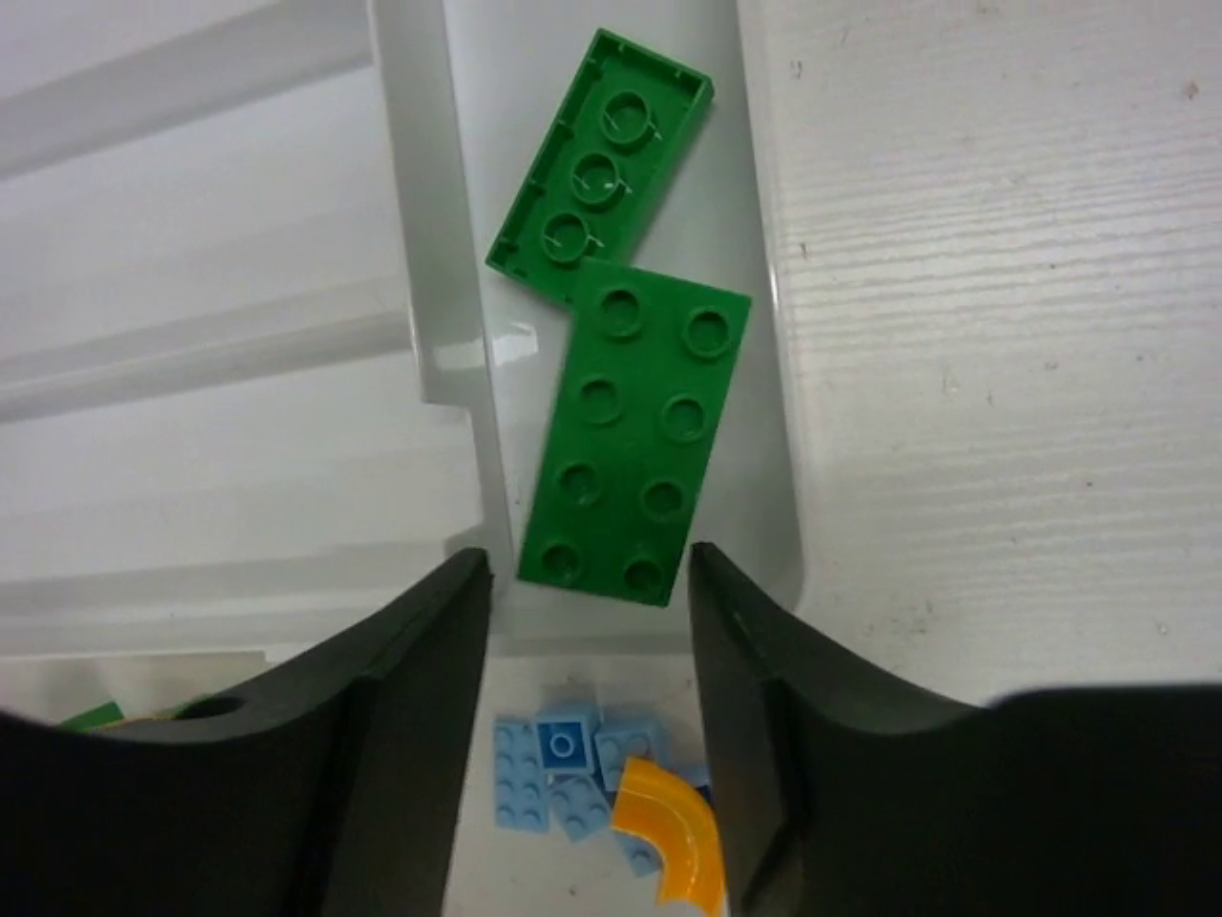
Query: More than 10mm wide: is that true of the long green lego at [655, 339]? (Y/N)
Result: Y
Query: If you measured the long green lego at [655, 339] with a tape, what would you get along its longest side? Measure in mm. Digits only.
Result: 64
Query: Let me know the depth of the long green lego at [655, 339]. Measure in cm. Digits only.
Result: 15
